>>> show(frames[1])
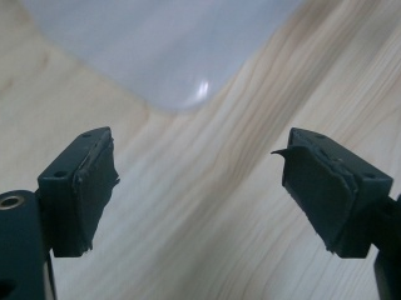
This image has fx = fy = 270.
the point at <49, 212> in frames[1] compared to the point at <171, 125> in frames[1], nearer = The point at <49, 212> in frames[1]
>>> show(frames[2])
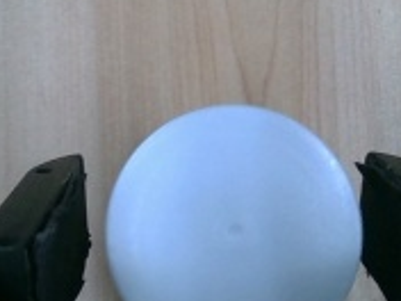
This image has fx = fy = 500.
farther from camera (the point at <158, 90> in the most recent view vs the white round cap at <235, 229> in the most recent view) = The point at <158, 90> in the most recent view
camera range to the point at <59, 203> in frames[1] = 6.9 centimeters
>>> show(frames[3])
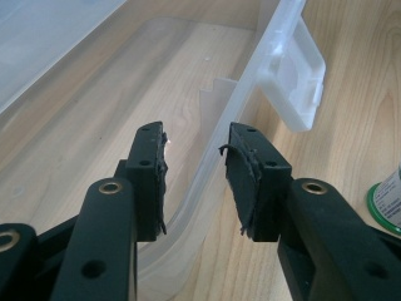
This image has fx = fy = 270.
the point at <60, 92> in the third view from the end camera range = 18.8 centimeters
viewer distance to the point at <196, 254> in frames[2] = 7.7 centimeters
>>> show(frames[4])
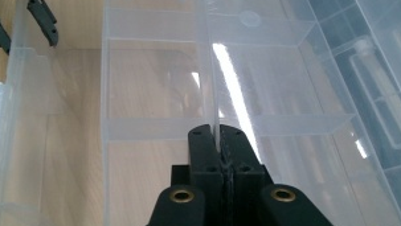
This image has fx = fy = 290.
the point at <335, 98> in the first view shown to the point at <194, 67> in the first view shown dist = 9.8 centimeters
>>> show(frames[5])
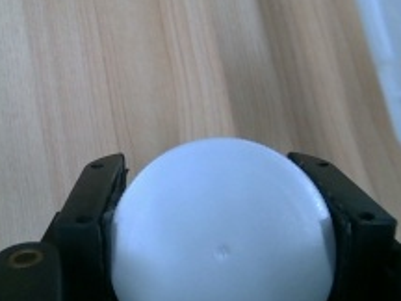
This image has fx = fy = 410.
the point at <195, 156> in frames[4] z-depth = 8.8 centimeters
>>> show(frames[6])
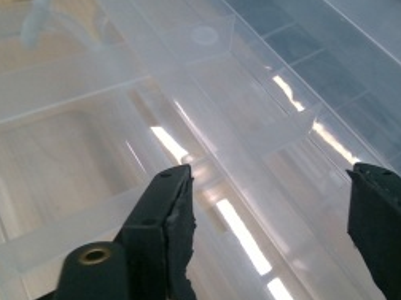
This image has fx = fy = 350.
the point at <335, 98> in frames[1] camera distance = 18.6 centimeters
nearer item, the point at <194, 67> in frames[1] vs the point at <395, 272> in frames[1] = The point at <395, 272> in frames[1]
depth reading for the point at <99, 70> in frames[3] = 29.0 centimeters
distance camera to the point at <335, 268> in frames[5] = 7.5 centimeters
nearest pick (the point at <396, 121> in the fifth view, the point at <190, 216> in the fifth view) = The point at <190, 216> in the fifth view
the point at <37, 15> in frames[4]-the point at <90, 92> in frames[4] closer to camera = The point at <37, 15> in frames[4]
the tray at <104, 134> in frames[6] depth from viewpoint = 33.8 centimeters
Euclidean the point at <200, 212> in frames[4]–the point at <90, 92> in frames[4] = 29.5 centimeters
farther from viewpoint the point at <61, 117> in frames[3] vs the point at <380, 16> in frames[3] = The point at <380, 16> in frames[3]
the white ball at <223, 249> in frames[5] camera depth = 7.1 centimeters
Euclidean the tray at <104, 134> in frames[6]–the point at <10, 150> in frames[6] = 7.8 centimeters
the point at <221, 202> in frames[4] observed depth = 8.1 centimeters
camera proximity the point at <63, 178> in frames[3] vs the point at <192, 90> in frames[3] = The point at <63, 178> in frames[3]
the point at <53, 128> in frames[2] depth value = 13.2 centimeters
